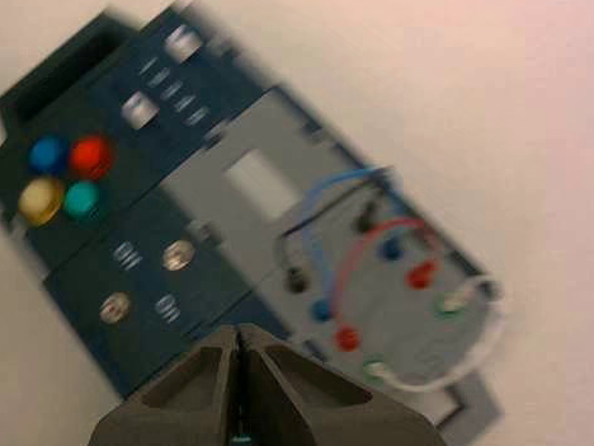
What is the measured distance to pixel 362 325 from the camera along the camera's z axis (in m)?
0.329

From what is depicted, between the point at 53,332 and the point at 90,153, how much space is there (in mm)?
158

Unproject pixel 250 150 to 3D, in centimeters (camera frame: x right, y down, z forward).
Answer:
(-3.2, -4.9, 36.7)

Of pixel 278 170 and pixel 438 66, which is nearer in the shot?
pixel 278 170

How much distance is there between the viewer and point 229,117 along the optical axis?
37.5 cm

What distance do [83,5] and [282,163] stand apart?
0.309 meters

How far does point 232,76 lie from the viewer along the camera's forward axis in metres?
0.384

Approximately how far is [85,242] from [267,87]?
16.5 centimetres

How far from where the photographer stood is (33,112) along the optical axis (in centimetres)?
40.4

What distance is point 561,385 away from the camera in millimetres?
394

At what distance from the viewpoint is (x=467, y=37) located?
0.488 meters

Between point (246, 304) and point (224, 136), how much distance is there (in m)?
0.117

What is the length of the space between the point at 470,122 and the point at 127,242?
0.945 ft

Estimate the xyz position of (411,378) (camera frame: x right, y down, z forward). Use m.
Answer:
(0.064, 0.089, 0.319)

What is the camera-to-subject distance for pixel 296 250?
0.345m

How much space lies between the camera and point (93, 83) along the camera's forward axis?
38.8 centimetres

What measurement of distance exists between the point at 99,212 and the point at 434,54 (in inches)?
12.17

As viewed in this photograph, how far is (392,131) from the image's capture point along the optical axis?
46.3 cm

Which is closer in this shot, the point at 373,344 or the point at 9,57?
the point at 373,344

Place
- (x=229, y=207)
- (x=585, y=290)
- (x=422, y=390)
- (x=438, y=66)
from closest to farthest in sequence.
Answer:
(x=422, y=390), (x=229, y=207), (x=585, y=290), (x=438, y=66)

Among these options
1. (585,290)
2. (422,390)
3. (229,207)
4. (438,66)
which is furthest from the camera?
(438,66)

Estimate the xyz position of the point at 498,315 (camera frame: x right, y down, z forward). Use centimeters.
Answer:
(11.3, 5.4, 32.8)
